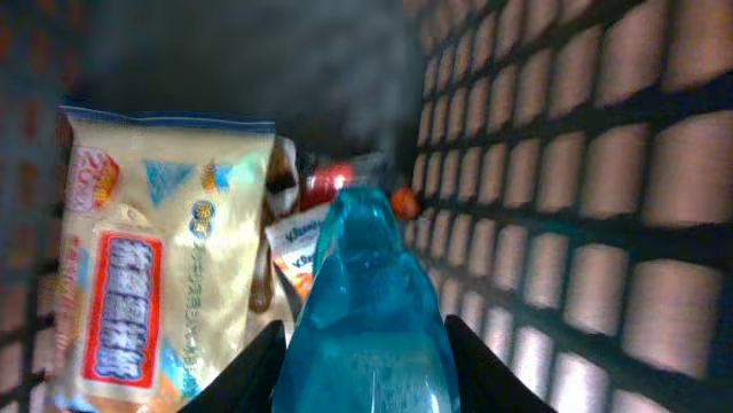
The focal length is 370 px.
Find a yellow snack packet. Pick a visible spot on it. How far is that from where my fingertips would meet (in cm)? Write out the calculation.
Where the fingertips would meet: at (364, 339), depth ≈ 9.5 cm
Yellow snack packet: at (150, 252), depth ≈ 20.8 cm
Ahead = object depth − fingertip depth = 20.8 − 9.5 = 11.3 cm
Right of the fingertips ≈ -12.2 cm
Down from the fingertips ≈ -0.8 cm
Total distance = √(ahead² + right² + down²) = √(11.3² + (-12.2)² + (-0.8)²) = 16.6 cm
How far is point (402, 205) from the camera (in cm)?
24.5
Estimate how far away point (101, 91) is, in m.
0.253
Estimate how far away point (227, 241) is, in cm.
21.7
